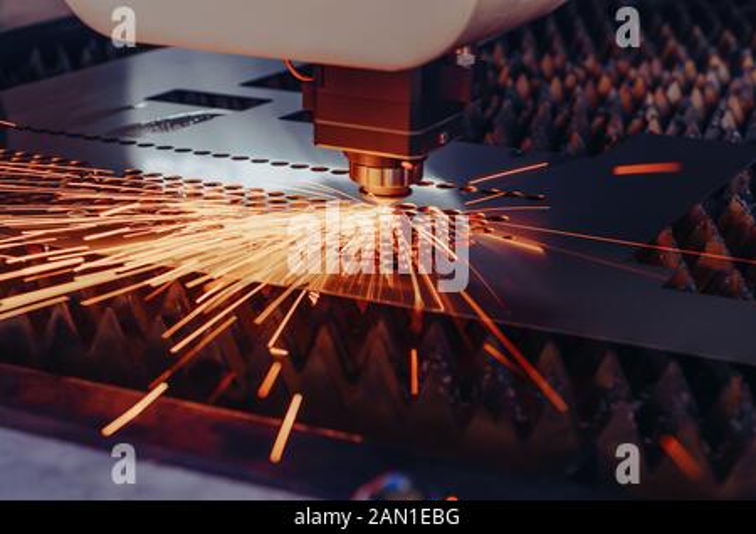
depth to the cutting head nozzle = 1.042 m
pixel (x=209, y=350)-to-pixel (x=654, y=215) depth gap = 0.160 m
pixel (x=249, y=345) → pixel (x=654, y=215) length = 0.296 m
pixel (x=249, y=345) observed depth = 0.975 m
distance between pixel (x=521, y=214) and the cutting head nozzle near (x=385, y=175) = 0.120 m
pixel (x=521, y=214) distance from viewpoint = 1.122 m
